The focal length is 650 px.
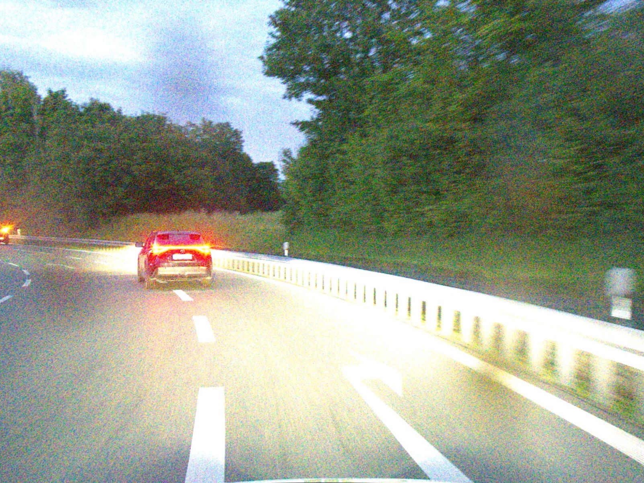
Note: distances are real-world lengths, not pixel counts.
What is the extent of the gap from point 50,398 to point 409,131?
578 inches

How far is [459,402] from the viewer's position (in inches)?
238

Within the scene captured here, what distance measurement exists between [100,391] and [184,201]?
5266cm

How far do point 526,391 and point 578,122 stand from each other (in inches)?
289

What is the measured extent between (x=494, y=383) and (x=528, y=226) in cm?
792

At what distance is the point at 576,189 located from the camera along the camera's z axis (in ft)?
42.2

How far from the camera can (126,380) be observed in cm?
701

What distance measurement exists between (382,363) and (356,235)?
16303mm

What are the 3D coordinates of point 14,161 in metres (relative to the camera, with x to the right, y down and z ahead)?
(-35.49, -8.78, 74.98)

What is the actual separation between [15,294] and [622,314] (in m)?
15.4

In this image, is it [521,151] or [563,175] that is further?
[521,151]

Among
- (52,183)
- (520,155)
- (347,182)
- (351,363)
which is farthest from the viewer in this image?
(52,183)

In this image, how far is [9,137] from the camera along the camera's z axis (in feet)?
246

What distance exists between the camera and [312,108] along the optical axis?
2803cm

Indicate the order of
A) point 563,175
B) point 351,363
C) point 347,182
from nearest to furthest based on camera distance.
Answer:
point 351,363 → point 563,175 → point 347,182

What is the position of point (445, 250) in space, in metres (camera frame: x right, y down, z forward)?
(3.00, 0.22, 15.72)

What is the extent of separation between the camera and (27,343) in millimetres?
9559

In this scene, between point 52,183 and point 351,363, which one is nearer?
point 351,363

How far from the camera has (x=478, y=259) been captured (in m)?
13.6

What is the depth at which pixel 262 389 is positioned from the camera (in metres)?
6.71

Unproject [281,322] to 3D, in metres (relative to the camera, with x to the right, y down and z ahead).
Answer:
(-0.72, 1.37, 11.57)

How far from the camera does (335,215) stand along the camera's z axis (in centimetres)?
2506

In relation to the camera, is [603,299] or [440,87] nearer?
[603,299]
